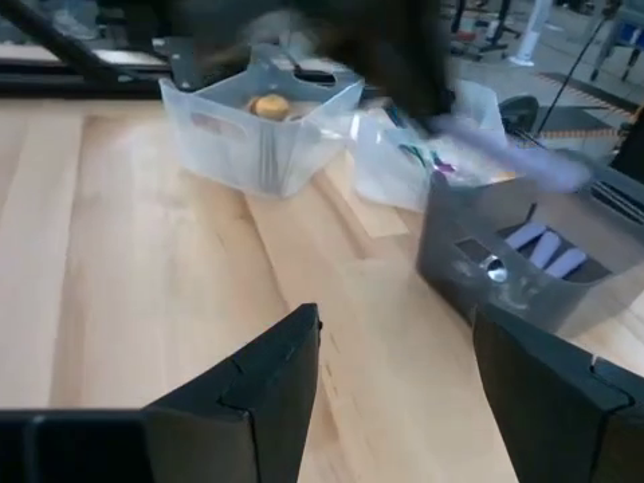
### Let me know the depth of the spot at pixel [142, 322]. Report lengths in cm. Just the number.
28.6

### Let me know the depth of the spot at pixel [311, 173]. Report lengths in cm. Just the number.
44.7

### Let me know the depth of the spot at pixel [32, 30]. Report lengths in cm. Just the number.
47.6

### Let me know the depth of the spot at pixel [464, 20]. Report lengths in cm. Just the number.
430.2

### Let me know the depth of the spot at pixel [220, 252]. Report lengths in cm. Just the number.
34.6

### Let me know the depth of the spot at pixel [150, 207]. Report lengths in cm. Just the number.
38.2

### For the log: distance between the spot at pixel [464, 20] and the spot at pixel [32, 30] in cm? Just the number.
467.6

